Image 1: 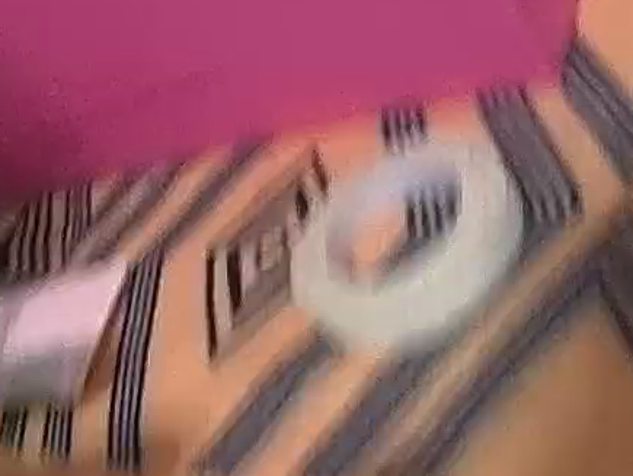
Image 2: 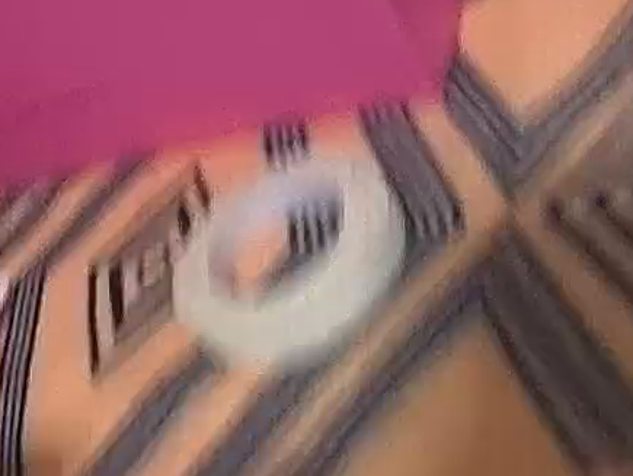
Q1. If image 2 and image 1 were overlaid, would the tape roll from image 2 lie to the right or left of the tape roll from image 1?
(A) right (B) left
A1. B

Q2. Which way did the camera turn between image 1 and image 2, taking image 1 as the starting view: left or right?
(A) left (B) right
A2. B

